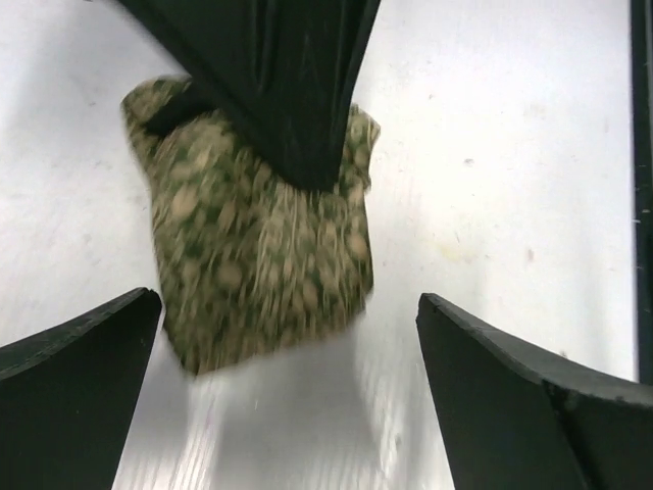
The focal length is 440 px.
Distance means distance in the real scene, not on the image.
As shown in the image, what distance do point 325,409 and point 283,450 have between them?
0.97 inches

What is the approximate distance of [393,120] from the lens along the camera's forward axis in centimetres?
23.9

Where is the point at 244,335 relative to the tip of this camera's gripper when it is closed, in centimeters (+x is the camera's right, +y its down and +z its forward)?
(-0.8, 0.5, -3.3)

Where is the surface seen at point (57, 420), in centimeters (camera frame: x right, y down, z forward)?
(-5.5, 3.6, 8.6)

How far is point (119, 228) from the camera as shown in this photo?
0.654ft

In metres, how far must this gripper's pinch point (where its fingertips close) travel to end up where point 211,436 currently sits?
0.077

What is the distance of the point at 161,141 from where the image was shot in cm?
11.8

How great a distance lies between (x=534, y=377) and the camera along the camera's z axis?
7.9 cm

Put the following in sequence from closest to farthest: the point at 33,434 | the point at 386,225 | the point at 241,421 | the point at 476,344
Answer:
the point at 33,434, the point at 476,344, the point at 241,421, the point at 386,225

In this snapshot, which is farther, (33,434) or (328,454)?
(328,454)

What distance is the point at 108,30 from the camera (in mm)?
228

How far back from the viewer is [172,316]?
4.45 inches

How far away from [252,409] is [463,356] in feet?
0.364

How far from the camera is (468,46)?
0.856 feet

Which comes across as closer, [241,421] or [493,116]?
[241,421]

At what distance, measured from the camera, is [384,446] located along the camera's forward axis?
190 mm

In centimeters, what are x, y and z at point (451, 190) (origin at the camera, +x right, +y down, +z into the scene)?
(6.4, -2.8, 23.2)

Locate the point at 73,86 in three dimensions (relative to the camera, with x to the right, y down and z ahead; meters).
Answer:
(-0.128, -0.081, 0.216)

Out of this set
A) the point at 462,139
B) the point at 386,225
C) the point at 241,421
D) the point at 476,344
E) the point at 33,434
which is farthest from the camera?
the point at 462,139

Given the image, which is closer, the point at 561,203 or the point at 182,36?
the point at 182,36

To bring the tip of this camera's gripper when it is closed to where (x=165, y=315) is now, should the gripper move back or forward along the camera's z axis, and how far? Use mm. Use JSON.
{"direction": "back", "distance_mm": 34}

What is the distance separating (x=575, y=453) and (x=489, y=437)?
0.099 feet

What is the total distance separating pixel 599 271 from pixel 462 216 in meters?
0.075

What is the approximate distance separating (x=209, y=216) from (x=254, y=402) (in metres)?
0.113

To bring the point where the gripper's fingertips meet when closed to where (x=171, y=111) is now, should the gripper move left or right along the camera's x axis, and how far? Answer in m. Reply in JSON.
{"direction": "left", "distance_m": 0.027}

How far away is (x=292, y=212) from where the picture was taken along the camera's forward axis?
0.383ft

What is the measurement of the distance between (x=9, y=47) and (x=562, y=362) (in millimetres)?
275
